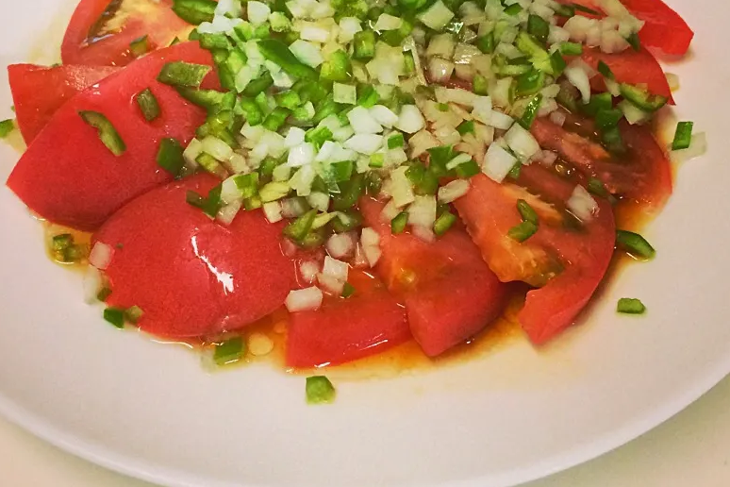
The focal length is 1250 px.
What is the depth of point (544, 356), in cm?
31.9
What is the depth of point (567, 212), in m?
0.344
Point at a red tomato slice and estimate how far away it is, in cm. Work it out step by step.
Pixel: (82, 154)
Opposite edges: (29, 209), (208, 54)
Apparent size = √((208 - 29)² + (209 - 54)²) = 237 px
Actual size ≈ 6.6 cm
Depth = focal length × actual size / apparent size = 1250 × 6.6 / 237 = 34.8 cm
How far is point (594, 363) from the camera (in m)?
0.313
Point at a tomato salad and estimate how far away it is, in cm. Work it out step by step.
Pixel: (347, 131)
Opposite edges: (22, 155), (687, 126)
Apparent size = √((687 - 22)² + (155 - 126)²) = 666 px
Actual size ≈ 19.0 cm
Depth = focal length × actual size / apparent size = 1250 × 19.0 / 666 = 35.7 cm
